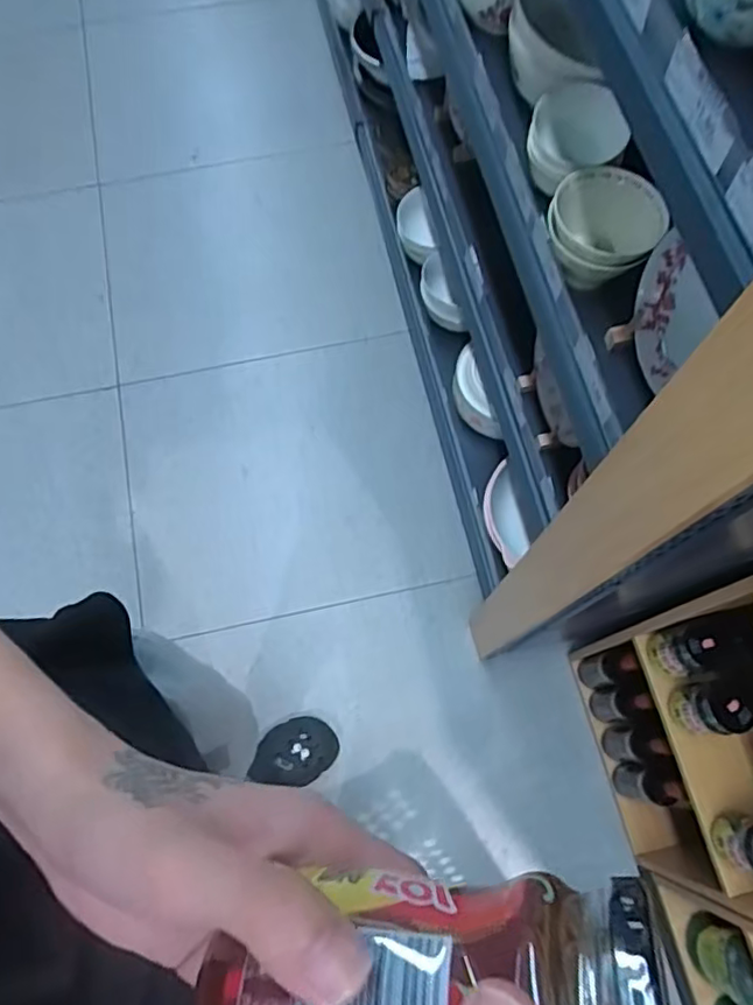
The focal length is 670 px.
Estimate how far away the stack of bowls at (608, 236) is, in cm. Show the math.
Edge pixels: (546, 224), (670, 224)
Actual size: about 14.4 cm
Size in the image = 670 - 546 = 124 px
Depth = focal length * actual size / size in the image = 670 * 14.4 / 124 = 77.8 cm
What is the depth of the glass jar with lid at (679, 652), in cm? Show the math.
Edge pixels: (648, 649), (719, 649)
Actual size: about 10.0 cm
Size in the image = 719 - 648 = 71 px
Depth = focal length * actual size / size in the image = 670 * 10.0 / 71 = 94.4 cm
